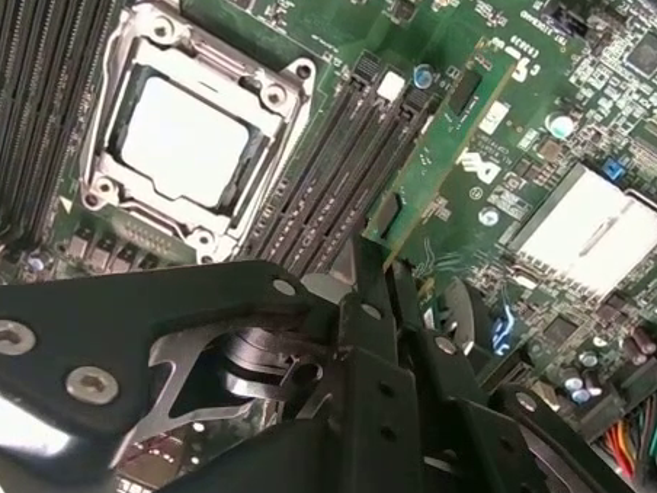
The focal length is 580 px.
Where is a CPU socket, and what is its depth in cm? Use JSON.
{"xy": [196, 130], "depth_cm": 22.3}
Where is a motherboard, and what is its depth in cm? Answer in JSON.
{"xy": [571, 156], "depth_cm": 22.2}
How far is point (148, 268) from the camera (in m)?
0.267
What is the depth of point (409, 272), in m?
0.161
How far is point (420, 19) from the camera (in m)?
0.202
